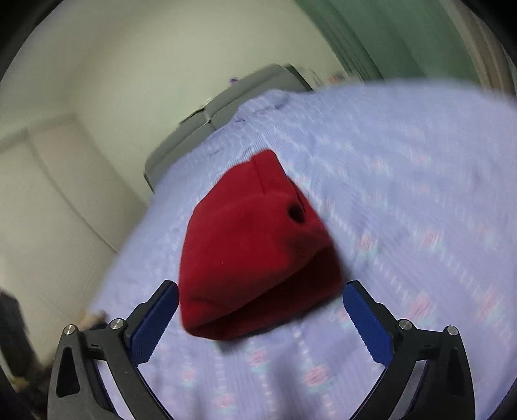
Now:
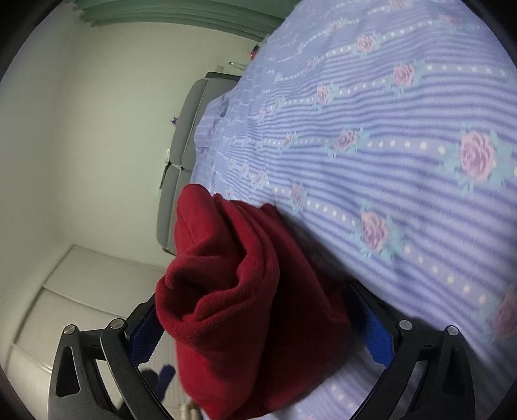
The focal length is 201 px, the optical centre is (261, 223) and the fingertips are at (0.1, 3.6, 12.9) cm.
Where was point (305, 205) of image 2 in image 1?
[329, 215]
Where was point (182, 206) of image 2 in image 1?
[259, 161]
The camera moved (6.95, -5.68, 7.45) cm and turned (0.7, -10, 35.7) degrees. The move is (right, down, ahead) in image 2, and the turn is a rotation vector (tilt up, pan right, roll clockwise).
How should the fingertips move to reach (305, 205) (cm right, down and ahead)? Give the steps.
In image 1: (329, 215)
Lens distortion: too large to triangulate
Estimated depth ≈ 15.1 cm
Right of the camera = (x - centre x) · depth / focal length = (305 - 261) · 15.1 / 201 = 3.3 cm
Down from the camera = (y - centre y) · depth / focal length = (205 - 223) · 15.1 / 201 = -1.4 cm
From the fingertips = (right, down, depth) - fingertips = (3.3, -1.4, 15.1) - (0.1, 3.6, 12.9) = (3.2, -5.0, 2.2) cm
Between the fingers? no
